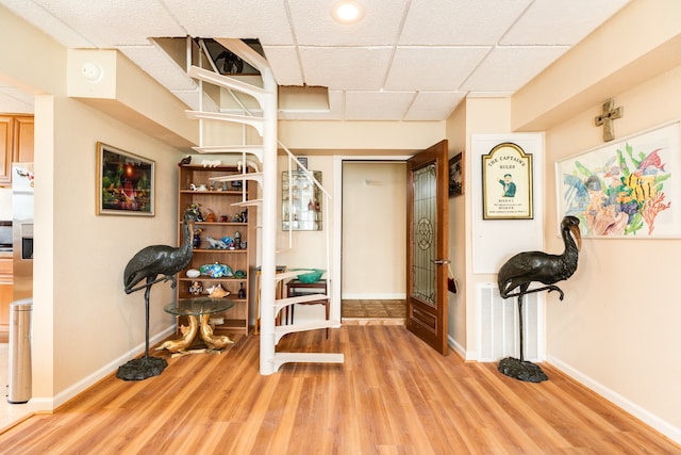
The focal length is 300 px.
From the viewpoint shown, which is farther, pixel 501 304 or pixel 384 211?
pixel 384 211

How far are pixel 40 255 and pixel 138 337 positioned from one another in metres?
1.25

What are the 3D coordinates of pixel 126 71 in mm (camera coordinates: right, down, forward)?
(-1676, -1215, 2365)

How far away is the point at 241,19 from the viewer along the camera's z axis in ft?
6.08

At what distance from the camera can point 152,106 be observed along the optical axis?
2693 mm

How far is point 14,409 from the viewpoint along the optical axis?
2.08 meters

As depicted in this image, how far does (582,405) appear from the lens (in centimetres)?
218

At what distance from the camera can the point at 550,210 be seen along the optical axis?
284 cm

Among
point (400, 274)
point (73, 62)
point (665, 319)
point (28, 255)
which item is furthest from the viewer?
point (400, 274)

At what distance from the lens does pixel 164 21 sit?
1.90 m

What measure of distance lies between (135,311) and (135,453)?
154 cm

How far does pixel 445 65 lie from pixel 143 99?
251 centimetres

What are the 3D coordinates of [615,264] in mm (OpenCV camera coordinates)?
(2000, 271, 2199)

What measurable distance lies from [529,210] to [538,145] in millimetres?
635

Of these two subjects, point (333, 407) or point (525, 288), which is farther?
point (525, 288)

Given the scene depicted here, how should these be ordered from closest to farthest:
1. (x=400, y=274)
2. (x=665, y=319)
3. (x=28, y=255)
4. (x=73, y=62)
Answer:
1. (x=665, y=319)
2. (x=73, y=62)
3. (x=28, y=255)
4. (x=400, y=274)

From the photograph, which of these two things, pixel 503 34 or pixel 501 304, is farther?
pixel 501 304

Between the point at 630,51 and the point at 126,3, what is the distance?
115 inches

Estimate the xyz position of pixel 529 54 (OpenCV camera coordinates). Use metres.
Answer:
(1.38, -1.26, 2.21)

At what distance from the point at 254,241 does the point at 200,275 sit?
74 cm

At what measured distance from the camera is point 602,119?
7.37ft

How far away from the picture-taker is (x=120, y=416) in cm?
204

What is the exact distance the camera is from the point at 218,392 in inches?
91.6
